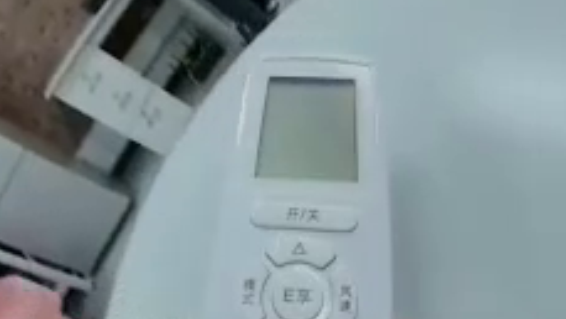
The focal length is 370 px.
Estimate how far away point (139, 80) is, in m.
1.890
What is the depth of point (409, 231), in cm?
14.3
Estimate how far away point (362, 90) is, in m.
0.112
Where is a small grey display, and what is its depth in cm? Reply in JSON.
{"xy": [307, 124], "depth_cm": 11.0}
